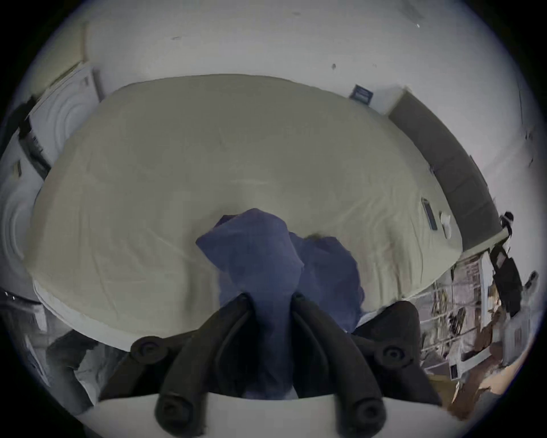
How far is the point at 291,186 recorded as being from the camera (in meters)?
0.349

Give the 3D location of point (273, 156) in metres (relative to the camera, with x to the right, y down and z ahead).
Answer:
(-0.001, -0.156, 0.378)

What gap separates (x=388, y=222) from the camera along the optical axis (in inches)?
15.12

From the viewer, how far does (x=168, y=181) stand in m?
0.286

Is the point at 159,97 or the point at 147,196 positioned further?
the point at 159,97

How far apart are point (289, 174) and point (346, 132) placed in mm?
385

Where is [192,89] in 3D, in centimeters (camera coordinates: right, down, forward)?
(-35.0, -56.1, 49.1)

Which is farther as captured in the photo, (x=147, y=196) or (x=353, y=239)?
(x=353, y=239)

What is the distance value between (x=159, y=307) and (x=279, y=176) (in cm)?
35.1

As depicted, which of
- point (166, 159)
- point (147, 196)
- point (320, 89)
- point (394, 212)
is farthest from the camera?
point (320, 89)

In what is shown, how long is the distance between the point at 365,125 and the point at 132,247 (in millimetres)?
985

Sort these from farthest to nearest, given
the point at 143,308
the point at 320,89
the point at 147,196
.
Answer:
the point at 320,89 → the point at 147,196 → the point at 143,308

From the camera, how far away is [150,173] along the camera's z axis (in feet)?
0.932

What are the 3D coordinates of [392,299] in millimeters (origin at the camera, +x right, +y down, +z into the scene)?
(295, 197, 299)

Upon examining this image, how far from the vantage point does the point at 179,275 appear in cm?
22.4

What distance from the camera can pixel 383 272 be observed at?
0.318 meters

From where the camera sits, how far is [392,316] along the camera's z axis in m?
0.286

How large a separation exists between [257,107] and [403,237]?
2.103 feet

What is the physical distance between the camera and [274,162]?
0.369 metres

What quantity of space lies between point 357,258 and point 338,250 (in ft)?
0.223

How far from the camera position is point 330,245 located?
0.292 meters

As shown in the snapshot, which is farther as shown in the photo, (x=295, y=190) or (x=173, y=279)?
(x=295, y=190)

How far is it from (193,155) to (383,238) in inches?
20.10
